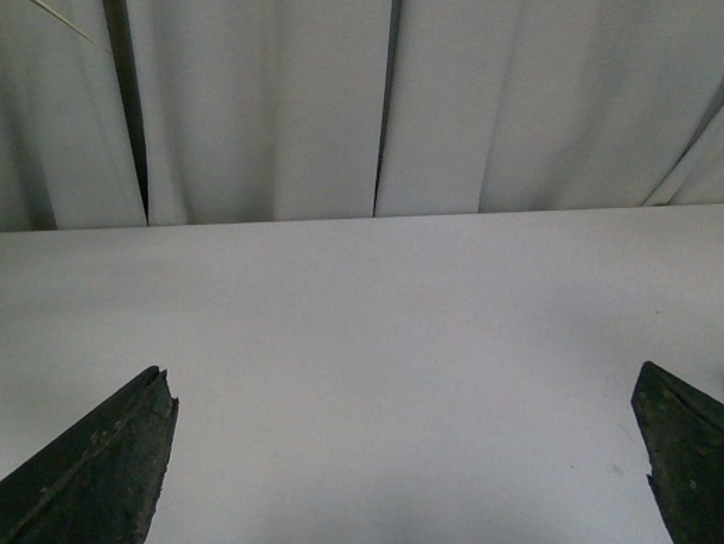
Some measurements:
The spot at pixel (588, 232) and the spot at pixel (686, 115): distance? Measure in centimeters. Round it.
Around 14cm, point to point.
Give me the depth of the spot at pixel (588, 232). Measure in centimeters. Round it.
Estimated at 57cm.
What's the depth of the spot at pixel (302, 517) in this frame? Measure in centimeters. Round it.
Somewhere near 29cm.
